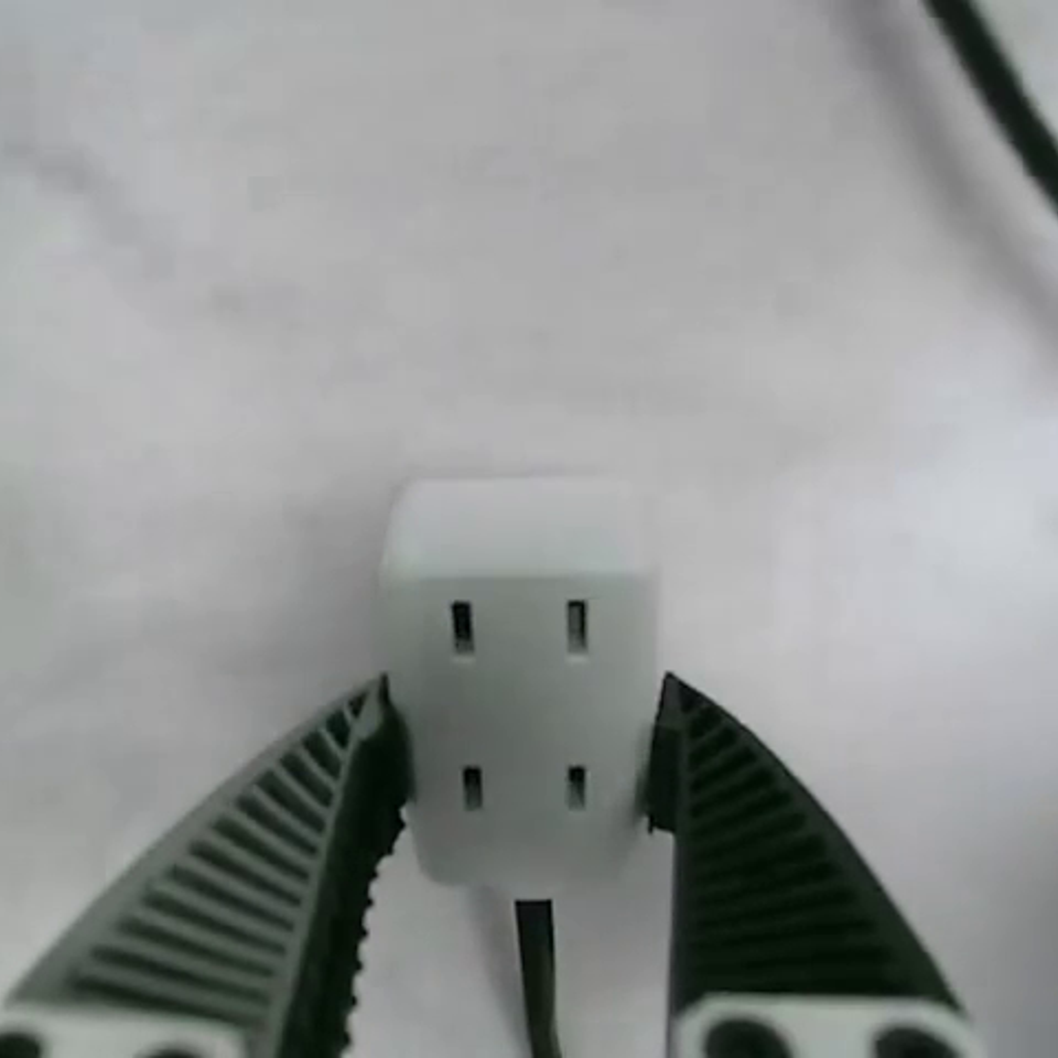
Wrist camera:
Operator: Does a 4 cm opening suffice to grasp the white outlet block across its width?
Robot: yes
